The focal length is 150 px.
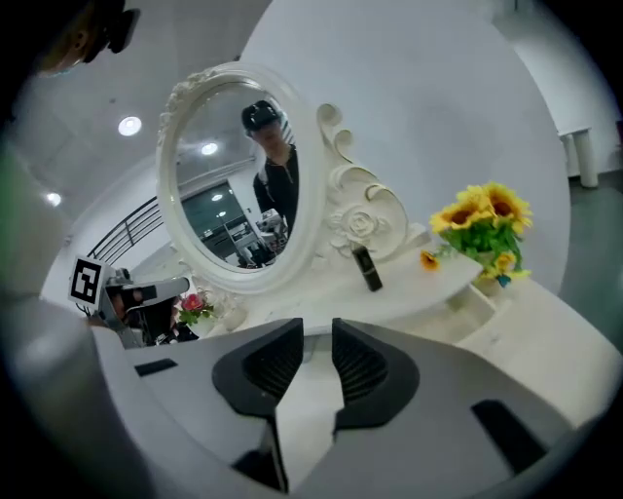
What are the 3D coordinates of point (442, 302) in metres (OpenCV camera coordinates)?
(0.152, 0.065, 0.136)

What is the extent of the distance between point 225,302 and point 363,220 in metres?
0.461

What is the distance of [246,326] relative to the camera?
0.325 metres

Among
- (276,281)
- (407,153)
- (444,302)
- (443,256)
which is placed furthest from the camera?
(276,281)

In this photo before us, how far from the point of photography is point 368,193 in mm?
244

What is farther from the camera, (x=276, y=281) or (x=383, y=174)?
(x=276, y=281)

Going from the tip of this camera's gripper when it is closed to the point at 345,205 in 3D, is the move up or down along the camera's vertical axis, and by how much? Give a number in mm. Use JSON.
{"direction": "up", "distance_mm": 131}

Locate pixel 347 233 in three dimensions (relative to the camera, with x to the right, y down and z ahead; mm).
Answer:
(62, -26, 269)

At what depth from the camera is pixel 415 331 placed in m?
0.145

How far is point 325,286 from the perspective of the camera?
12.21 inches

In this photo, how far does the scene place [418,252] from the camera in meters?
0.240

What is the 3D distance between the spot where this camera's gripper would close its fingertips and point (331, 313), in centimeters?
13.8

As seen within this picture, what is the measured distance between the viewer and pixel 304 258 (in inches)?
11.80

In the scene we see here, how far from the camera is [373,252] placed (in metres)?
0.273

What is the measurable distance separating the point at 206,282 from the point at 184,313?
0.126m

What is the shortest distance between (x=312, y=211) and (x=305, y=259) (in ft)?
0.328

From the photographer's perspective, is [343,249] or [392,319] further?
[343,249]

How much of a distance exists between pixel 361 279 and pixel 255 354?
0.238 meters

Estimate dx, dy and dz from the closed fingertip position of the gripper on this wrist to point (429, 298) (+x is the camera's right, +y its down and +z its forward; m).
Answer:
(0.147, 0.009, 0.039)

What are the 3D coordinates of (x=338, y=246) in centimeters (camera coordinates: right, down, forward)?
(4.7, -0.3, 28.4)

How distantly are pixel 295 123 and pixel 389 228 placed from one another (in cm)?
26.5

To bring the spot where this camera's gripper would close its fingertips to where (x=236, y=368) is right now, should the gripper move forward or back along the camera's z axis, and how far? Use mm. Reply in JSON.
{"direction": "back", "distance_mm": 61}

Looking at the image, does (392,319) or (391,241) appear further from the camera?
(391,241)

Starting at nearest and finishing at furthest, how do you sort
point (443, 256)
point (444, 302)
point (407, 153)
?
point (444, 302), point (443, 256), point (407, 153)

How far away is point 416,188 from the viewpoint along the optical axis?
9.45 inches

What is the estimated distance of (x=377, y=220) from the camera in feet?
0.784

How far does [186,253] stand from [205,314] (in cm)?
20.1
